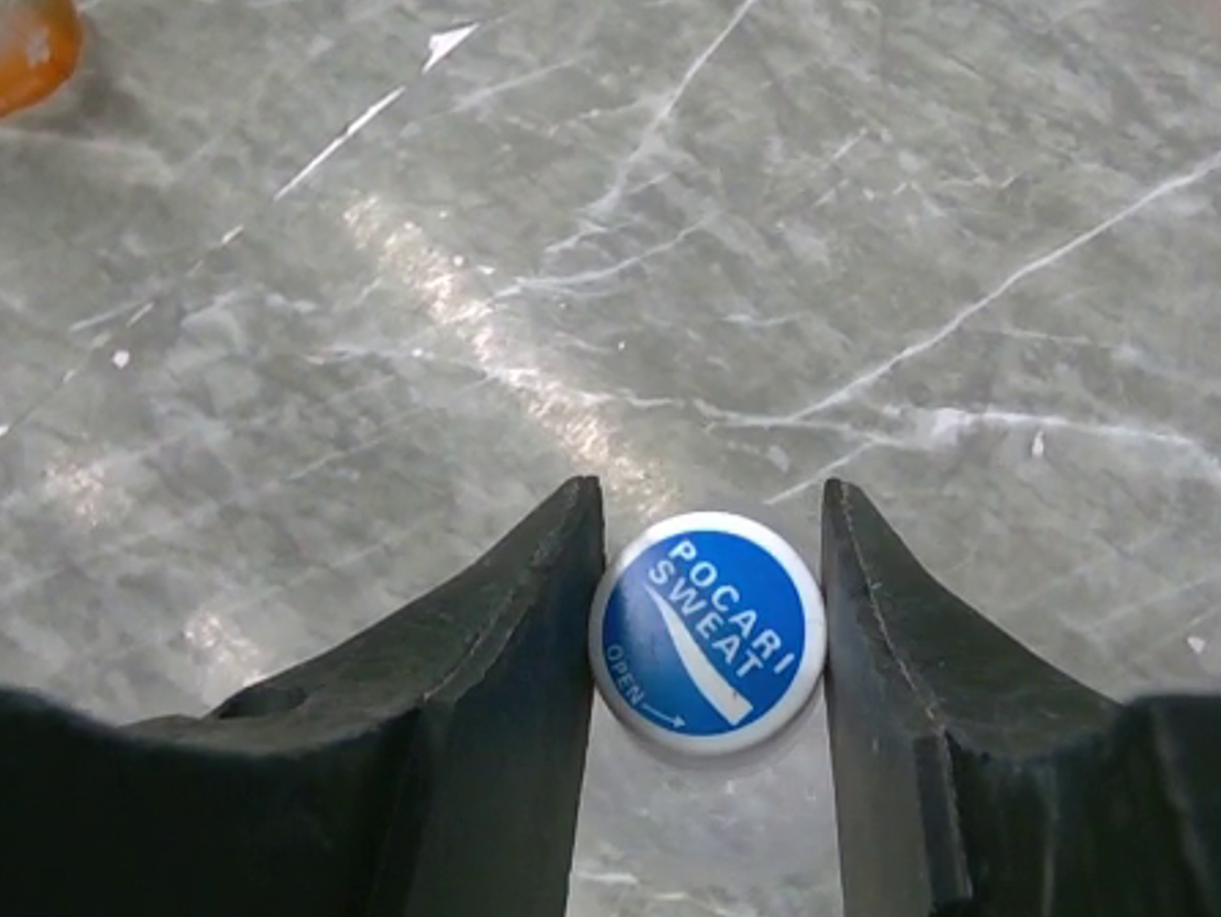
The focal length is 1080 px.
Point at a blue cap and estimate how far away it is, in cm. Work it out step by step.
Pixel: (707, 625)
Edge pixels: (707, 513), (707, 759)
Apparent size = 759 - 513 = 246 px
True size ~ 2.9 cm
Depth = focal length * true size / apparent size = 1080 * 2.9 / 246 = 12.7 cm
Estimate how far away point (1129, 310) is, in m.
0.364
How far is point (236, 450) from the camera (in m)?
0.360
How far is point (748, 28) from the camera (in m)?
0.403
